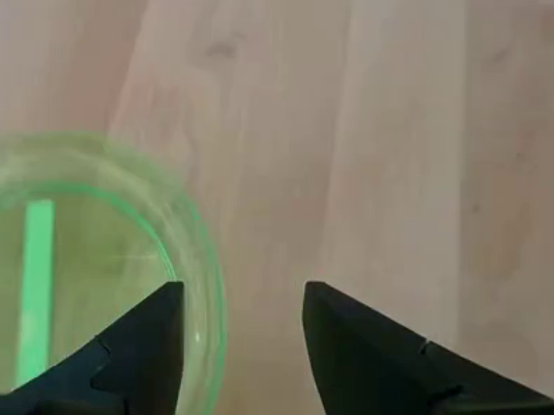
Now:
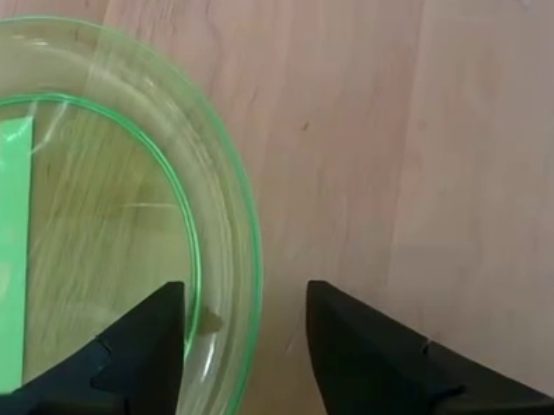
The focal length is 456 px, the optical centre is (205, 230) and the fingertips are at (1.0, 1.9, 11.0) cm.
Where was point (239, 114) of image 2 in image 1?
[209, 204]
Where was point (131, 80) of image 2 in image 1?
[130, 176]
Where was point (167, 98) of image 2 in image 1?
[157, 190]
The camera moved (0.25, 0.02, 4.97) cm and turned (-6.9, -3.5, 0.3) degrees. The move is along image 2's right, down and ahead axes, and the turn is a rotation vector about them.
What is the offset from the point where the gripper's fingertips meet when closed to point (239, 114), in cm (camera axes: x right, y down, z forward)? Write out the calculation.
Same point in image 1: (209, 204)
Lens distortion: small
Corrected for the turn = (209, 204) rotated by (6.9, 3.5, -0.3) degrees = (237, 148)
Parallax in y = 148 − 114 = 34 px
Pixels from centre = 148 − 230 = -82 px
Depth = (focal length × move down − pixels from centre × move ahead) / parallax = (456 × 0.02 − (-82) × 4.97) / 34 = (9.12 − (-407.54)) / 34 = 416.66 / 34 = 12.3 cm
Right of the camera = (x − centre x) × depth / focal length = (239 − 205) × 12.3 / 456 = 0.9 cm
Down from the camera = (y − centre y) × depth / focal length = (114 − 230) × 12.3 / 456 = -3.1 cm
Offset = (right, down, depth) − fingertips = (0.9, -3.1, 12.3) − (1.0, 1.9, 11.0) = (-0.1, -5.0, 1.3) cm
Is that point where the fingertips would close? no
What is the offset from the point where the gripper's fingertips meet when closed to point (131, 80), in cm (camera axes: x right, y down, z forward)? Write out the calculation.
Same point in image 1: (130, 176)
Lens distortion: small
Corrected for the turn = (130, 176) rotated by (6.9, 3.5, -0.3) degrees = (157, 120)
Parallax in y = 120 − 80 = 40 px
Pixels from centre = 120 − 230 = -110 px
Depth = (focal length × move down − pixels from centre × move ahead) / parallax = (456 × 0.02 − (-110) × 4.97) / 40 = (9.12 − (-546.7)) / 40 = 555.82 / 40 = 13.9 cm
Right of the camera = (x − centre x) × depth / focal length = (131 − 205) × 13.9 / 456 = -2.3 cm
Down from the camera = (y − centre y) × depth / focal length = (80 − 230) × 13.9 / 456 = -4.6 cm
Offset = (right, down, depth) − fingertips = (-2.3, -4.6, 13.9) − (1.0, 1.9, 11.0) = (-3.3, -6.5, 2.9) cm
Is that point where the fingertips would close? no
